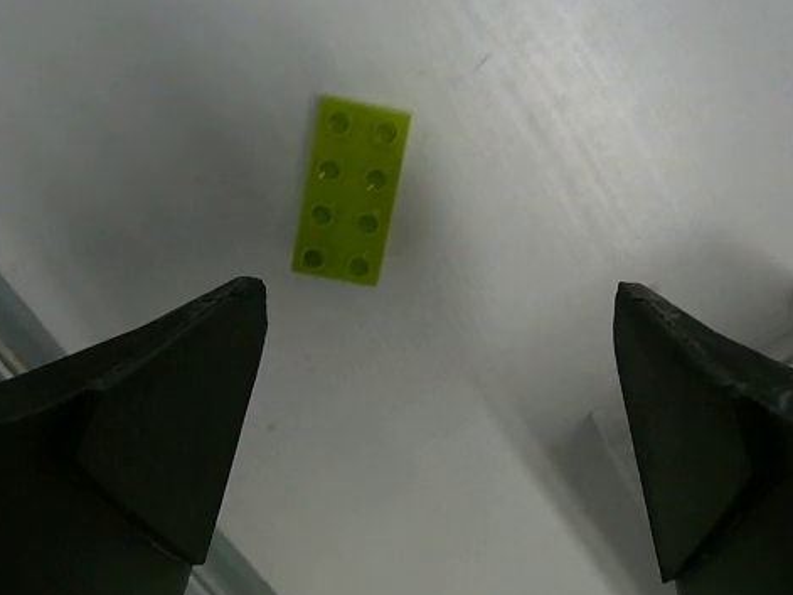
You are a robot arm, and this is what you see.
How far to go forward till I'm level with the lime green lego at (359, 145)?
(A) 8.5 centimeters
(B) 5.0 centimeters
(C) 14.2 centimeters
Answer: (A)
Q: lateral offset of the lime green lego at (359, 145) from the end effector's fingertips.
(A) 3.1 centimeters to the right
(B) 3.1 centimeters to the left
Answer: (B)
